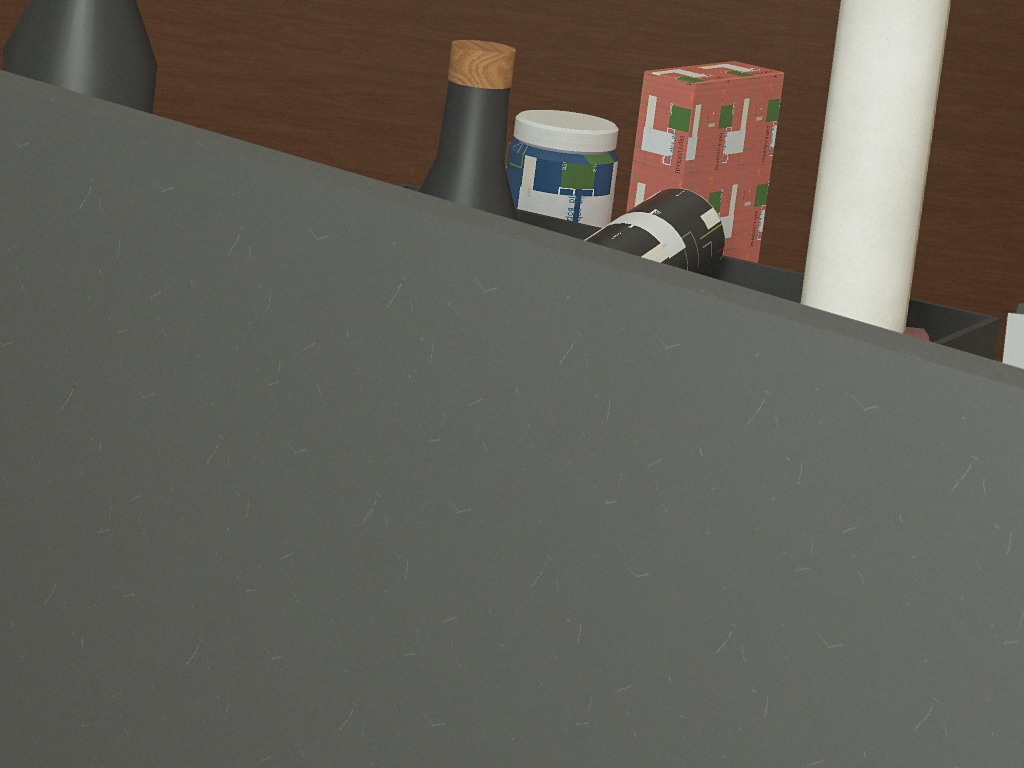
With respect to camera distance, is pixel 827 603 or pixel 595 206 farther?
pixel 595 206

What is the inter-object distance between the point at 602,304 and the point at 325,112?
3756 millimetres

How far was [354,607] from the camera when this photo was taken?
3.536ft

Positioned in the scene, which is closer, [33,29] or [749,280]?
[33,29]

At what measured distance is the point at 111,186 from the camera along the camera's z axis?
1126mm

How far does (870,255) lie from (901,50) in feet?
0.295

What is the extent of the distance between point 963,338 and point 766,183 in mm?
250

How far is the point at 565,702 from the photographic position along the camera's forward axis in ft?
3.365

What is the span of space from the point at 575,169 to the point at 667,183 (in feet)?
0.346

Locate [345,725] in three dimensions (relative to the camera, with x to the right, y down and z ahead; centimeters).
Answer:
(-5.3, 10.8, 108.6)

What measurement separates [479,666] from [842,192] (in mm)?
498

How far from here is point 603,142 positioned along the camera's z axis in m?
2.074

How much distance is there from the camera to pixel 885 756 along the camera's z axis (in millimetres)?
952

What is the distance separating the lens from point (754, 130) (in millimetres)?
2019

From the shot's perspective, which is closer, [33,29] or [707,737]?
[707,737]

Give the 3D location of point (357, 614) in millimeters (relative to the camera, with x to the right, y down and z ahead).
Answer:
(-49, 72, 1077)

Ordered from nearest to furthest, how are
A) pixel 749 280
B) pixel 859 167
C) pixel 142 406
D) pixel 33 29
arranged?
pixel 142 406 → pixel 859 167 → pixel 33 29 → pixel 749 280

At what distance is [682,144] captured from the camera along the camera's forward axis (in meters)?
1.966

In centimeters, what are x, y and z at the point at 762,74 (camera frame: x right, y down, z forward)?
(14.7, -18.2, 201.3)

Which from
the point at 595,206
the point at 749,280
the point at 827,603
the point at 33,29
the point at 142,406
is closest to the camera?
the point at 827,603

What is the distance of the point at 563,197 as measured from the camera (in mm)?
2071

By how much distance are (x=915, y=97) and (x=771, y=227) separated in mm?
3257

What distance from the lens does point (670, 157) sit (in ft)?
6.470
